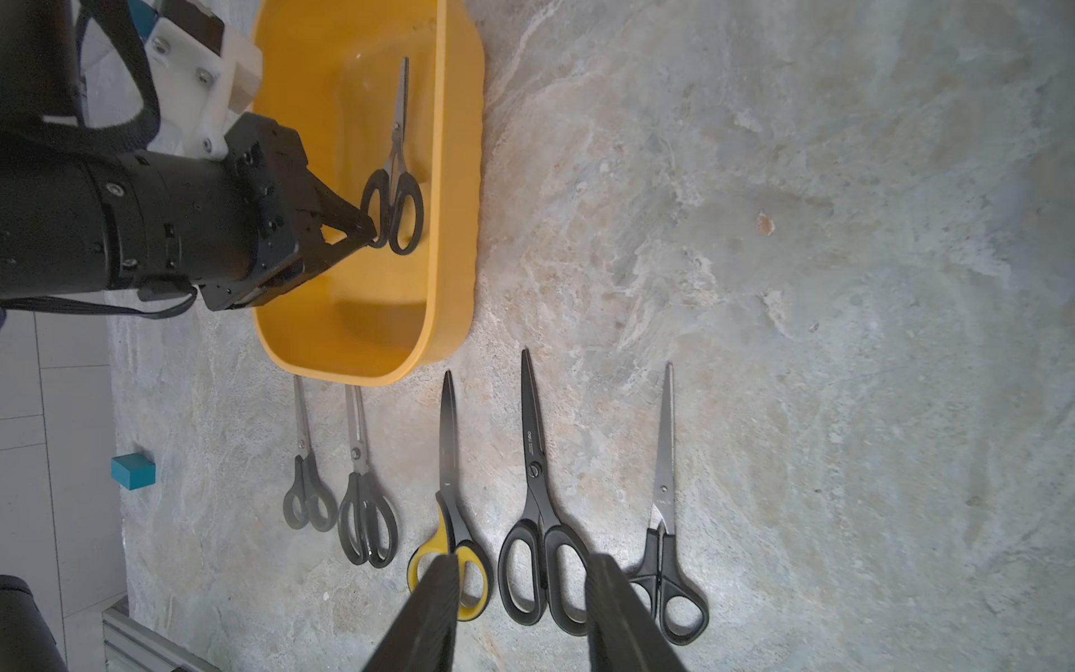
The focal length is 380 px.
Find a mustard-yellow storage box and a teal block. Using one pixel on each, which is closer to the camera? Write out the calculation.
Mustard-yellow storage box: at (459, 175), depth ≈ 22.5 cm
Teal block: at (134, 470), depth ≈ 48.1 cm
Depths: 22.5 < 48.1
Closer: mustard-yellow storage box
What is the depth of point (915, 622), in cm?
18.1
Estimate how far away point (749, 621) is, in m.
0.21
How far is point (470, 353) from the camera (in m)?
0.28
